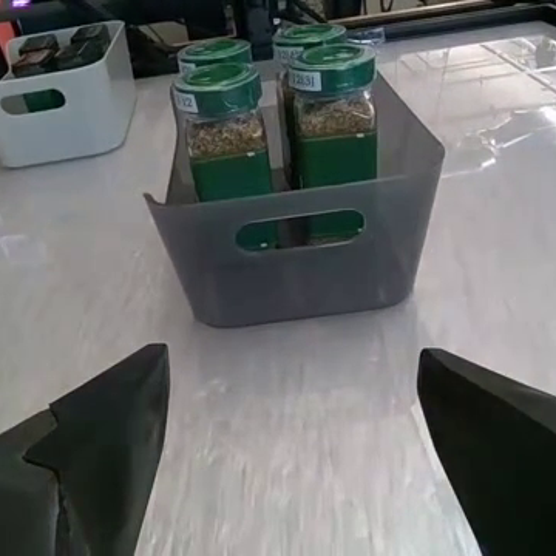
how far do my fingers have to go to hit the green-lidded spice jar near 218,91, each way
Tell me briefly.
2.5 centimeters to the left, 5.7 centimeters up and 16.8 centimeters forward in the gripper frame.
What's the approach distance from the fingertips to the dark rectangular spice container near 249,288? Tell me briefly.
13.6 centimeters ahead.
Find the left/right offset of the dark rectangular spice container near 249,288 relative to the tips of the gripper. Tell me briefly.
Something like 0.9 centimeters to the left.
